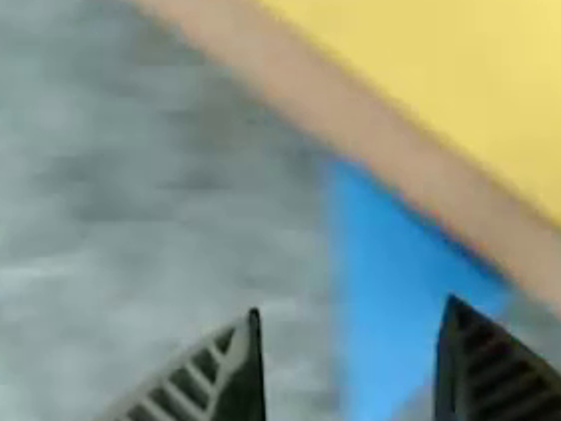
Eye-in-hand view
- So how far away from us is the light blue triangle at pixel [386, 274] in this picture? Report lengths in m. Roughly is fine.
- Roughly 0.14 meters from the viewpoint.
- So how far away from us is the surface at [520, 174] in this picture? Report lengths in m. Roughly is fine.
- Roughly 0.13 meters from the viewpoint.
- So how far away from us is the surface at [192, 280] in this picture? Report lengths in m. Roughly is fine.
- Roughly 0.15 meters from the viewpoint.
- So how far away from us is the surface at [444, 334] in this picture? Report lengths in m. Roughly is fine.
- Roughly 0.12 meters from the viewpoint.
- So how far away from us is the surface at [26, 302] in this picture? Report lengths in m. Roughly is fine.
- Roughly 0.16 meters from the viewpoint.
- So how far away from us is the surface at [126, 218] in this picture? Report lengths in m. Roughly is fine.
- Roughly 0.15 meters from the viewpoint.
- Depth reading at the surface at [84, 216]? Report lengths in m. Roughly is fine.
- The depth is 0.15 meters.
